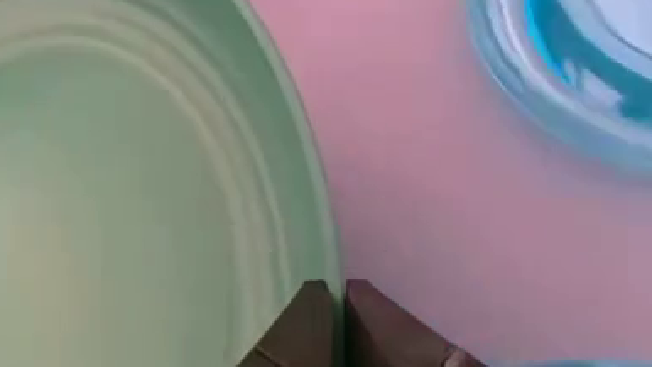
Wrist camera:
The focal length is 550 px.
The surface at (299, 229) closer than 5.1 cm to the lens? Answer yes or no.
no
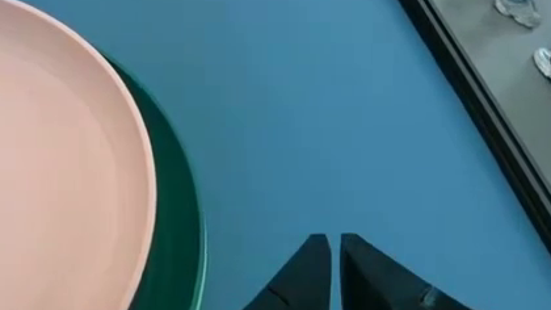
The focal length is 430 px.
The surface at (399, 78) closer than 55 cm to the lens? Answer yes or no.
yes
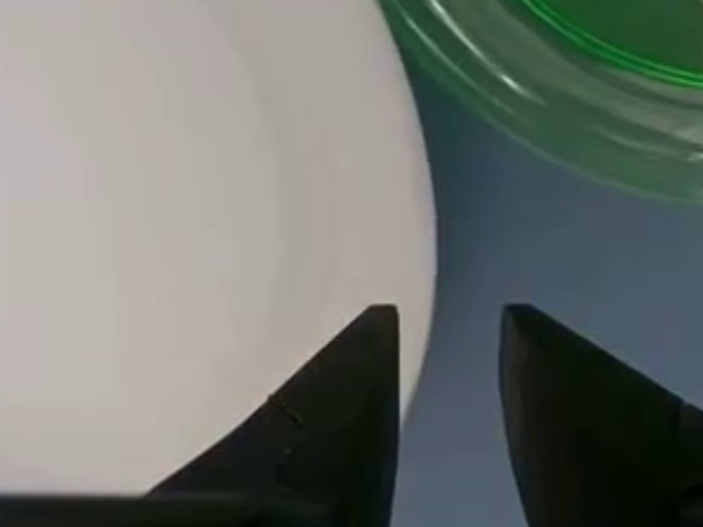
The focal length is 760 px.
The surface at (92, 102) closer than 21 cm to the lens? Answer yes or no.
yes
